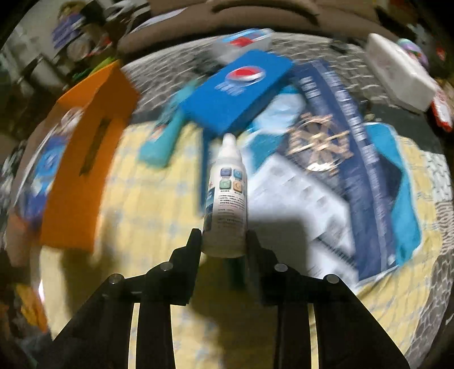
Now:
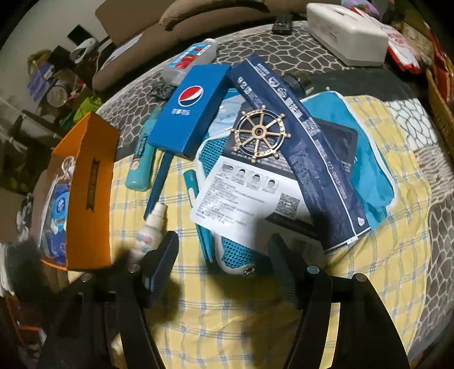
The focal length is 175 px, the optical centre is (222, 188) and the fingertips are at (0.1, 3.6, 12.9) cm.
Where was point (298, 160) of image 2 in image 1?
[354, 185]
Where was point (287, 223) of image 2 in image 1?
[332, 248]
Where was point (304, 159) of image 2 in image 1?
[359, 186]
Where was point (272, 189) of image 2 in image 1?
[322, 208]
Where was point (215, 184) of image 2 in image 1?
[261, 187]
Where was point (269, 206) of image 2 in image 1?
[318, 226]
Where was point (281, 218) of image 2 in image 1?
[327, 242]
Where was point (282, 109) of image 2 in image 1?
[345, 126]
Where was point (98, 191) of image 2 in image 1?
[99, 156]
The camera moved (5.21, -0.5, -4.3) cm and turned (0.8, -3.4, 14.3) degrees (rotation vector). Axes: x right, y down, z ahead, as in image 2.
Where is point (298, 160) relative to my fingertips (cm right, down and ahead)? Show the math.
Match in image 1: (354, 185)
Lens distortion: too large to triangulate
Depth by eye: about 17.6 cm
Right of the camera: about 8.3 cm
Down from the camera: about -3.0 cm
From the fingertips = (right, down, depth) - fingertips = (8.3, -3.0, 17.6) - (0.1, 3.6, 12.9) = (8.2, -6.6, 4.7) cm
Would closing now pinch that exact spot? no
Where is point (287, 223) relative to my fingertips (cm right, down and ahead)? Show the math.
Match in image 1: (332, 248)
Lens distortion: too large to triangulate
Depth by eye: about 16.7 cm
Right of the camera: about 6.6 cm
Down from the camera: about 3.5 cm
From the fingertips = (right, down, depth) - fingertips = (6.6, 3.5, 16.7) - (0.1, 3.6, 12.9) = (6.5, -0.1, 3.8) cm
Would closing now pinch that exact spot? no
